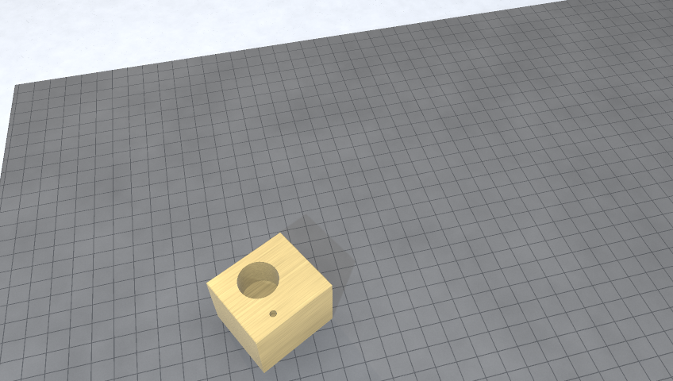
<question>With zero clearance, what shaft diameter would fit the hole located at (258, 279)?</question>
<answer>1.1 in</answer>
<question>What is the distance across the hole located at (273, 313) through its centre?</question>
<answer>0.2 in</answer>
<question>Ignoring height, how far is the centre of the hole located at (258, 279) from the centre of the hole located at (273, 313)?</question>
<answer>1.1 in</answer>
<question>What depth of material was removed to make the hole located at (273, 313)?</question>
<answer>0.2 in</answer>
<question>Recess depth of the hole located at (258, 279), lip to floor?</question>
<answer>1.0 in</answer>
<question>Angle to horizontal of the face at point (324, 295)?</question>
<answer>89°</answer>
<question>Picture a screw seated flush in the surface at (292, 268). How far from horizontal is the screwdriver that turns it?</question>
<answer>90°</answer>
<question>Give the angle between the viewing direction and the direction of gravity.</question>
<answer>39°</answer>
